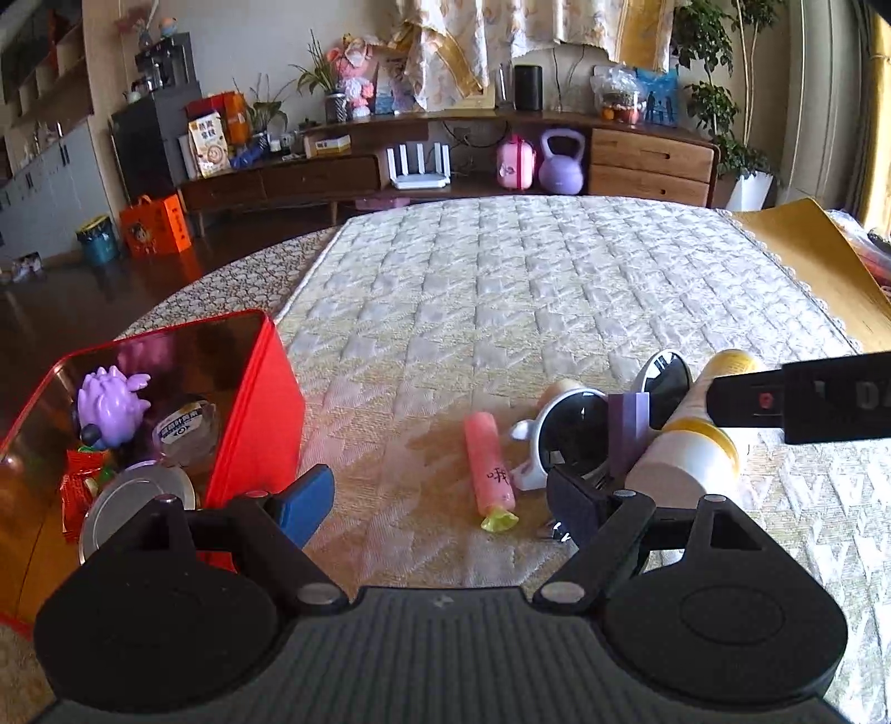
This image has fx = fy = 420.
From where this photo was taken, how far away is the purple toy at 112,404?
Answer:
18.5 centimeters.
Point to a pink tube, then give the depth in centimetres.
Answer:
489,469, 17.7 centimeters
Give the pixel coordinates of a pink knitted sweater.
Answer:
Can't see any pink knitted sweater.
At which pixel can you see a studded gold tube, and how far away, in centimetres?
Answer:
Not in frame.
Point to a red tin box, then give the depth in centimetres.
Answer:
263,422, 16.6 centimeters
